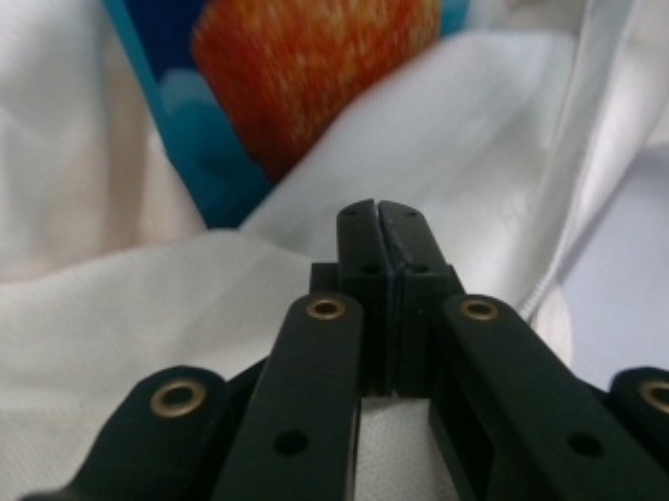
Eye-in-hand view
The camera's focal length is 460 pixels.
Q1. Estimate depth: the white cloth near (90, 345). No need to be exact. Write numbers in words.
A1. Fourteen centimetres

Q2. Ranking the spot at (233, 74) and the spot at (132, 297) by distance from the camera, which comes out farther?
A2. The spot at (132, 297)

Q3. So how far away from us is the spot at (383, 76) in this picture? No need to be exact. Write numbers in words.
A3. Fourteen centimetres

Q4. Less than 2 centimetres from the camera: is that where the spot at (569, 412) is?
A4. No

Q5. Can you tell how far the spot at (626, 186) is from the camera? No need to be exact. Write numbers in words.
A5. Twenty-one centimetres

